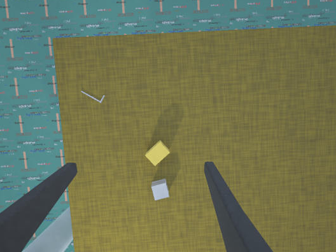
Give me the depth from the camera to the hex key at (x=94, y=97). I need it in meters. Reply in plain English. Estimated at 0.391 meters.
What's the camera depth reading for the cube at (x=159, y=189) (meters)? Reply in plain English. About 0.376 meters from the camera.
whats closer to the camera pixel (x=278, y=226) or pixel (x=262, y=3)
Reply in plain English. Should be pixel (x=278, y=226).
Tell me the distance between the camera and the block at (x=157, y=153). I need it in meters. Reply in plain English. It's roughly 0.367 meters from the lens.
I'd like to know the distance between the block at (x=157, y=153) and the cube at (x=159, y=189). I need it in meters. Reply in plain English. About 0.074 meters apart.
